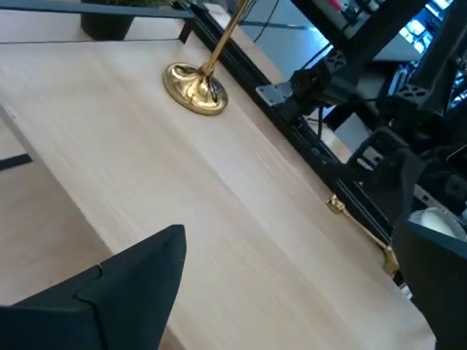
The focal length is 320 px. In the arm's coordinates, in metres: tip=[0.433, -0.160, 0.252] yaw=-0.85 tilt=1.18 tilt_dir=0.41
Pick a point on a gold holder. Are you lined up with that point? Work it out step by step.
Gold holder: pixel (194, 87)
Going straight down, the gripper lands at: (161, 317)
Offset right in the picture ≈ -0.016 m (measured parallel to the ground, though from here the point appears right of the landing spot)
Offset up in the picture ≈ 0.203 m
Picture right, in the arm's axes = (cos(yaw), sin(yaw)) = (cos(-0.85), sin(-0.85)) = (0.660, -0.751)
Picture up, in the arm's axes = (-sin(yaw), cos(yaw)) = (0.751, 0.660)
Move = offset right * picture right + offset up * picture up = -0.016 * (0.660, -0.751) + 0.203 * (0.751, 0.660) = (0.142, 0.146) m
Goal = tip + move = (0.433, -0.160) + (0.142, 0.146) = (0.575, -0.014) m
Distance to move = sqrt(0.142^2 + 0.146^2) = 0.204 m
Lined up (within 0.02 m)? 0.204 >= 0.02, so no
